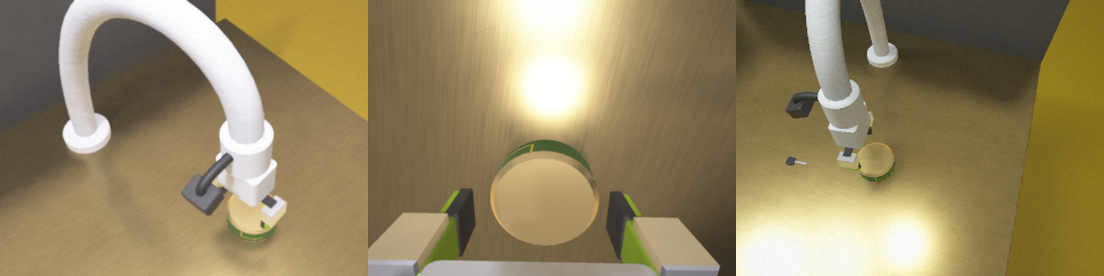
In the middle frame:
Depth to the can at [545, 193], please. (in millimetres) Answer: 169 millimetres
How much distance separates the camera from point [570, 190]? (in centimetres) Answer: 16.8 centimetres
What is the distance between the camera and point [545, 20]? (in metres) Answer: 0.164 metres
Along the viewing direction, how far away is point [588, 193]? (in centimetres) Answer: 16.9 centimetres
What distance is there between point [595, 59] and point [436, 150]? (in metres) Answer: 0.155 metres
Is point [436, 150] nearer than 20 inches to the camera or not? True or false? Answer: true
